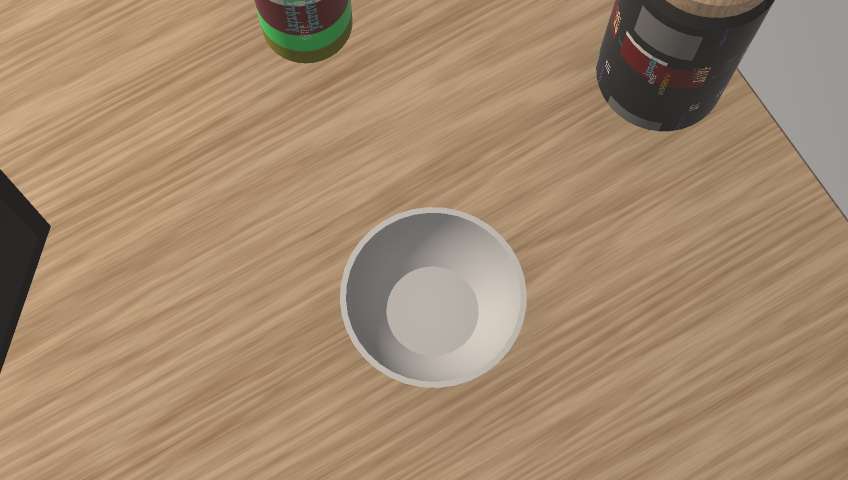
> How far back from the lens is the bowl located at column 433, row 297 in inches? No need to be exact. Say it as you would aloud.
twenty-five inches
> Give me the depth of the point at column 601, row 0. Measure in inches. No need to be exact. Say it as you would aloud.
twenty-eight inches
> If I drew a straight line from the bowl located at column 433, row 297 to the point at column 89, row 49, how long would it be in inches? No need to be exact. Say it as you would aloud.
nine inches
